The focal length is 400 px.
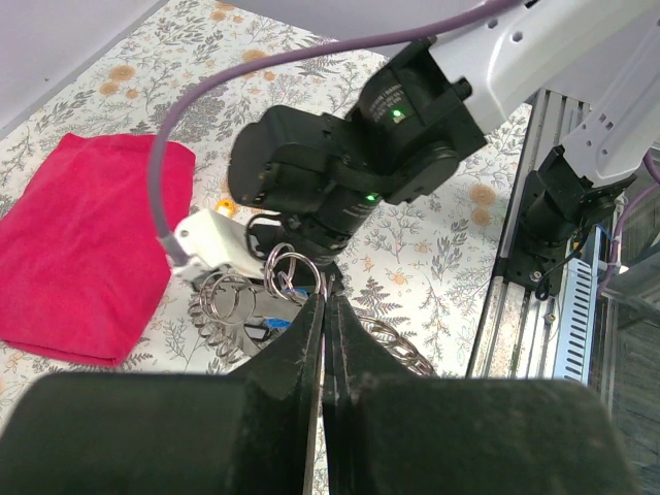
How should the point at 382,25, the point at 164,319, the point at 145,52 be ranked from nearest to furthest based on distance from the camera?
1. the point at 164,319
2. the point at 145,52
3. the point at 382,25

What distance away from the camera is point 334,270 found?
381mm

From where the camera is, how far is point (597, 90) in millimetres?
686

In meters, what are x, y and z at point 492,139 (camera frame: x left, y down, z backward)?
(-0.258, -0.183, -0.644)

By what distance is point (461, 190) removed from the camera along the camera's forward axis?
58.6 centimetres

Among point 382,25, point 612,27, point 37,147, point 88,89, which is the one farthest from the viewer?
point 382,25

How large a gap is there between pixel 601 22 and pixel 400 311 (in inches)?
13.28

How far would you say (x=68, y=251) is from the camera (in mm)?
471

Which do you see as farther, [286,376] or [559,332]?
[559,332]

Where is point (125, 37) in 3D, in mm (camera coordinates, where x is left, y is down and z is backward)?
(366, -380, -699)

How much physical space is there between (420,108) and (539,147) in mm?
488

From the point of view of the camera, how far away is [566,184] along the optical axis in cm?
44.5

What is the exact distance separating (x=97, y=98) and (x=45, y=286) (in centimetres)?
33.1

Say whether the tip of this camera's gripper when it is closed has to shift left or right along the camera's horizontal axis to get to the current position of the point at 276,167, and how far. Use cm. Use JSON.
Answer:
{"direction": "left", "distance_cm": 3.0}

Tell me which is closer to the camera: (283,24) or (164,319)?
(164,319)

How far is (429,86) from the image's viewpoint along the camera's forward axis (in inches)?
10.03

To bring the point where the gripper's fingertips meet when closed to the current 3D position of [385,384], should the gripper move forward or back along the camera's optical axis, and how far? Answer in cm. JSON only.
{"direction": "back", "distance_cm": 11.6}

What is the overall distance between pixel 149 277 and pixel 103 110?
0.32 meters

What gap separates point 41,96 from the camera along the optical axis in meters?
0.61

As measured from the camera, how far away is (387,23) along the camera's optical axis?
724mm

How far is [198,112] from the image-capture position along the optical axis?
620mm

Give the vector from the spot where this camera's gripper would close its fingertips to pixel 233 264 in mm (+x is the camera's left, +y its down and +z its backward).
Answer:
(70, -10, -149)

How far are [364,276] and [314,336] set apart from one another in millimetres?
407

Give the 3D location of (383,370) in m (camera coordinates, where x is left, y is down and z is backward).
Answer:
(-0.010, 0.023, -0.079)

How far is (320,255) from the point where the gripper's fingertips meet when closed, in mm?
185

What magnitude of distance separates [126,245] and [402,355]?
35.0cm

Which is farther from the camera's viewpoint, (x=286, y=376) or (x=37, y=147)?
(x=37, y=147)
